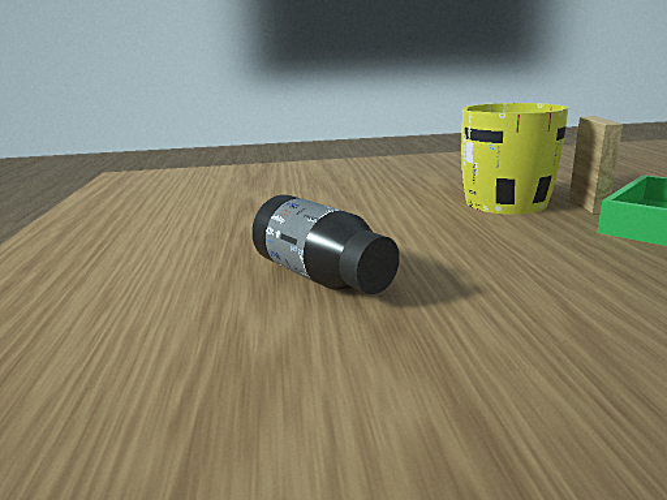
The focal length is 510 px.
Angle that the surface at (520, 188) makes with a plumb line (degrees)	8
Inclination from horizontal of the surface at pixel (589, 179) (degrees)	90
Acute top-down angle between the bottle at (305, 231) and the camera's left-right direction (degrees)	50
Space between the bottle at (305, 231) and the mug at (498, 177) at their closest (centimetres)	15
